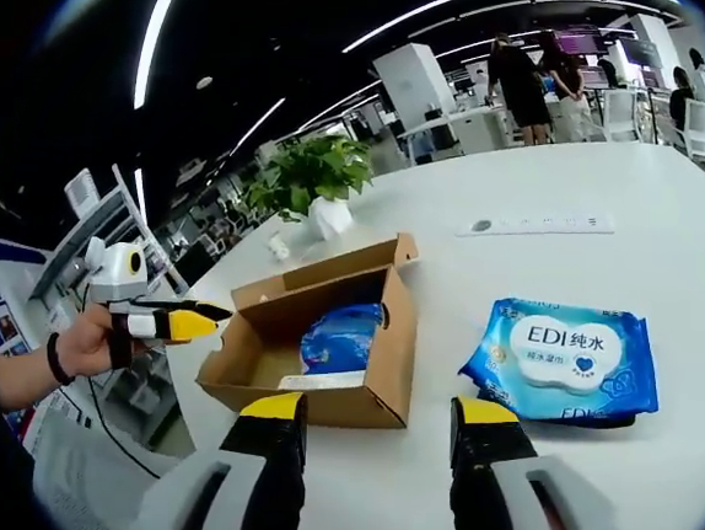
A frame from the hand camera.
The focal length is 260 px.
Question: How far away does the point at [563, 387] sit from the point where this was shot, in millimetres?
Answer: 132 mm.

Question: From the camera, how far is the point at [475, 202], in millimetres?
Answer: 529 mm.

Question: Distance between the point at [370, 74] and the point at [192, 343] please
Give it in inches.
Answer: 247.5 in.

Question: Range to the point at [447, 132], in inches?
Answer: 158.0 in.

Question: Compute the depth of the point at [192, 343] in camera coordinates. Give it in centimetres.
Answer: 66.4 cm.

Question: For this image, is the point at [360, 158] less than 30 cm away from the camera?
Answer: No.

